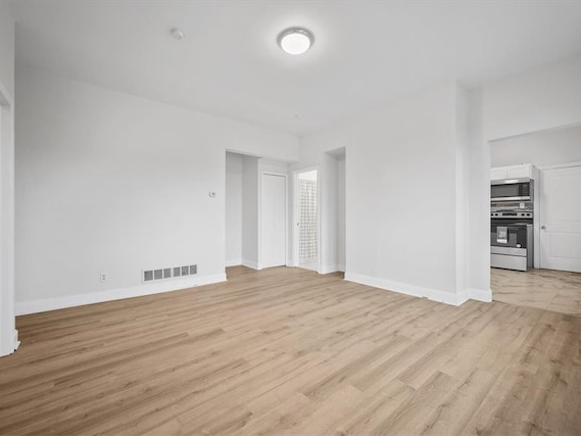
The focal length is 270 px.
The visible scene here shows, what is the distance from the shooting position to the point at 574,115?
2.92 m

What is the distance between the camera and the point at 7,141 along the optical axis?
2.24 metres

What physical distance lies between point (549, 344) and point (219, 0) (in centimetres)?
409

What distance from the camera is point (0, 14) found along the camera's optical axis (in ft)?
6.59

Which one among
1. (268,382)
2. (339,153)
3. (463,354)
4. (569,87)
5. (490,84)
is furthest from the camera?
(339,153)

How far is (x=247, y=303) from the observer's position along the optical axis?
3.49m

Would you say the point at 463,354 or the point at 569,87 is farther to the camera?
the point at 569,87

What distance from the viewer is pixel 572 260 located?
5381mm

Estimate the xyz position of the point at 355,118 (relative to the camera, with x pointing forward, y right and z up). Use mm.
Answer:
(4617, 1138, 1730)

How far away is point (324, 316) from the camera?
3.04m

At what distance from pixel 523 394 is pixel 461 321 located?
1.23 m

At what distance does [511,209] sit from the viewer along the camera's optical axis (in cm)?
574

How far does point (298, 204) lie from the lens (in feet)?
20.2

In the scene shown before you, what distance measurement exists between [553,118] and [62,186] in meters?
5.94

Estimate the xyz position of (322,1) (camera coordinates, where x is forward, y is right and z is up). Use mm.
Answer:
(2150, 257, 1759)

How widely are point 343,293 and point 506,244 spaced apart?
4159 millimetres

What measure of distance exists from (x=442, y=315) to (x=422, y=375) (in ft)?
4.59

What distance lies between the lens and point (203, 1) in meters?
2.18

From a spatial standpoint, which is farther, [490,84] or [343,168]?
[343,168]

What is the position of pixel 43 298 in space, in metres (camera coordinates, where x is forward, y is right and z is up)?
(3.20, -2.98, -0.97)

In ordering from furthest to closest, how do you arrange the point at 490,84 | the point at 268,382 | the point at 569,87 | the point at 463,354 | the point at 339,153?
the point at 339,153
the point at 490,84
the point at 569,87
the point at 463,354
the point at 268,382

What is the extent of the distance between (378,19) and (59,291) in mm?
4611

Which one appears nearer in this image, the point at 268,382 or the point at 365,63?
the point at 268,382
